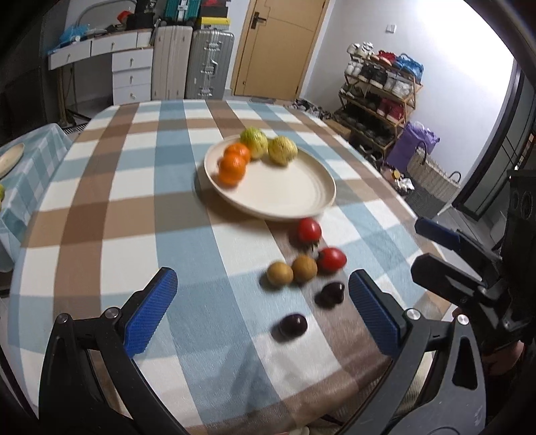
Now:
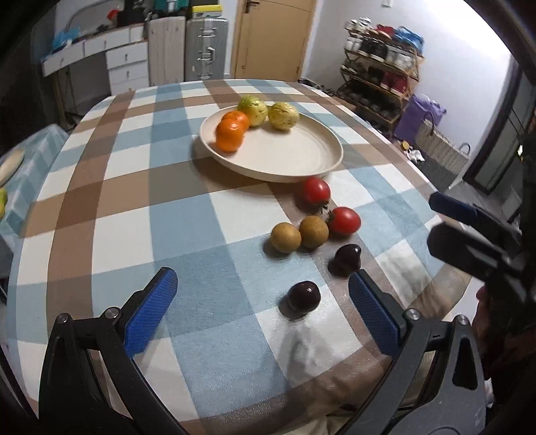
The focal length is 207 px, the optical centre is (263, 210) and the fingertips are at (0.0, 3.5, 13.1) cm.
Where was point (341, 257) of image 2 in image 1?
[326, 292]
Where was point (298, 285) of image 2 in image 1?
[289, 316]
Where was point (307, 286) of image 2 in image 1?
[296, 317]
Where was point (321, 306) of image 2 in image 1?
[308, 333]
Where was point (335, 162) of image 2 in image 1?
[328, 201]
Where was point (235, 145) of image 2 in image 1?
[236, 180]
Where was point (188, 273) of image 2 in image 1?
[193, 301]
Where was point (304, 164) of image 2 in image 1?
[298, 202]
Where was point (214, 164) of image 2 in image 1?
[216, 197]
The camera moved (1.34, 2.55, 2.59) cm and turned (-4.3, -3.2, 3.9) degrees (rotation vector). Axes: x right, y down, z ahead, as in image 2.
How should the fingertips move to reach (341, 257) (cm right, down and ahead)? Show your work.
In image 1: (326, 292)
Lens distortion: too large to triangulate
Estimated depth ≈ 19.0 cm
Right of the camera ≈ 7.7 cm
Down from the camera ≈ 4.6 cm
From the fingertips = (right, down, depth) - fingertips = (7.7, 4.6, 19.0) - (0.0, 3.5, 13.1) = (7.7, 1.1, 5.9) cm
Between the fingers? no
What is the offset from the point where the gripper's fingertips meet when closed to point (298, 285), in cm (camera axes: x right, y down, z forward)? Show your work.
In image 1: (289, 316)
Lens distortion: too large to triangulate
Estimated depth ≈ 15.8 cm
Right of the camera ≈ 2.9 cm
Down from the camera ≈ 6.1 cm
From the fingertips = (right, down, depth) - fingertips = (2.9, 6.1, 15.8) - (0.0, 3.5, 13.1) = (2.9, 2.6, 2.7) cm
Between the fingers? no
